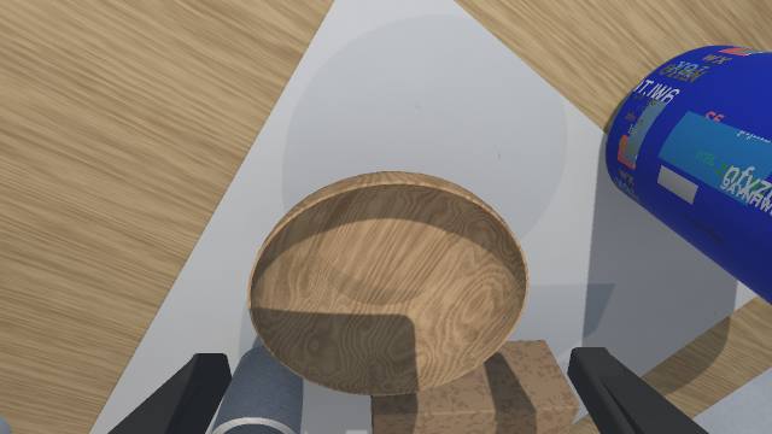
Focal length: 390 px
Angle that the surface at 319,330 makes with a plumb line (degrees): 41 deg
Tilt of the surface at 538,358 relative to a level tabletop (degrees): 90 deg
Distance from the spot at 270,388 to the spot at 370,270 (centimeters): 7cm
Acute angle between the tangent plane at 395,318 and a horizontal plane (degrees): 34 deg
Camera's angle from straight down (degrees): 30 deg
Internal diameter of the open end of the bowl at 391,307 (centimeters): 11cm
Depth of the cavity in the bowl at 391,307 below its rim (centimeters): 3cm
